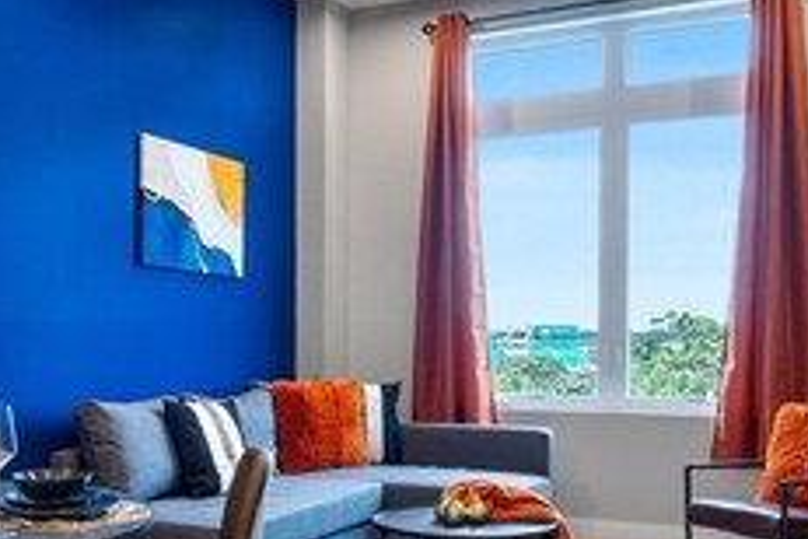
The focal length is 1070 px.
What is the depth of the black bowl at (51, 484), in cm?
221.7
